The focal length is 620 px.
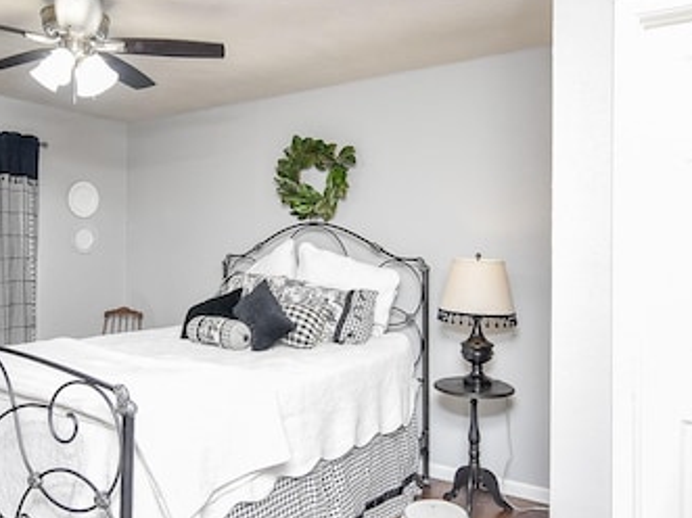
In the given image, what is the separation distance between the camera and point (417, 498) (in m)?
3.69

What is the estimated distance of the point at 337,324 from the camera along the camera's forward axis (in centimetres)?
355

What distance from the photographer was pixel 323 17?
3112 mm

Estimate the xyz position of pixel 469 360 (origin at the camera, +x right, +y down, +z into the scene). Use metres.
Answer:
(0.68, 0.57, 3.58)

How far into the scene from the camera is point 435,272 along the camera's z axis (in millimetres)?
4071

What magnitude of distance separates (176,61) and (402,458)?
8.99ft

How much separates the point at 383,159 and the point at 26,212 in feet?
9.02

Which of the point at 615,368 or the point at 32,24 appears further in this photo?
the point at 32,24

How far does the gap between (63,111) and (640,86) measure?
440 centimetres

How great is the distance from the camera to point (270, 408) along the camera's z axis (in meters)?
2.45

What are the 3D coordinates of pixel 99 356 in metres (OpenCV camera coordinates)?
(-1.17, 0.46, 2.81)

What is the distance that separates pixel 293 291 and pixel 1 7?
212 cm

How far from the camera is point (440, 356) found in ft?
13.2

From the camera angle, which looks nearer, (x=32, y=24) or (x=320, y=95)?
(x=32, y=24)

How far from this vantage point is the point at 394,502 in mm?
3470

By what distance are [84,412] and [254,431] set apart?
2.07 ft

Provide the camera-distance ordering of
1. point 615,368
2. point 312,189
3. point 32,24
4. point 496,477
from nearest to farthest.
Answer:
point 615,368 < point 32,24 < point 496,477 < point 312,189

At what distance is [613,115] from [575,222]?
1.17 feet

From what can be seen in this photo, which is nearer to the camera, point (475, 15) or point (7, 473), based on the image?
point (7, 473)

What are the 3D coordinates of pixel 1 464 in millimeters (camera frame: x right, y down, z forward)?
(-1340, 797, 2281)

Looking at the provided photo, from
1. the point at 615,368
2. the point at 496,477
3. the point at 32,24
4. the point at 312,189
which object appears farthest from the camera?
the point at 312,189

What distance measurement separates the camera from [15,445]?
2239 millimetres

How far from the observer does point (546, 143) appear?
3.69 meters
